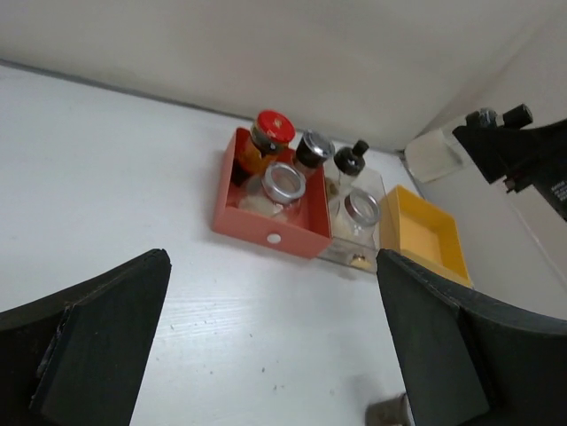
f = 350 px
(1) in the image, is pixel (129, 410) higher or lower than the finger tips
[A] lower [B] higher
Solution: [A]
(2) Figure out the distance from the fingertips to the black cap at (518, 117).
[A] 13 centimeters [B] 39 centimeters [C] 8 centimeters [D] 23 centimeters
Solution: [B]
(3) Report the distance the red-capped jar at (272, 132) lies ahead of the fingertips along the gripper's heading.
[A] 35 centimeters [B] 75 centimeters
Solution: [A]
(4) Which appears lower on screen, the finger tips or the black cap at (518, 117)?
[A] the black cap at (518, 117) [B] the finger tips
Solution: [B]
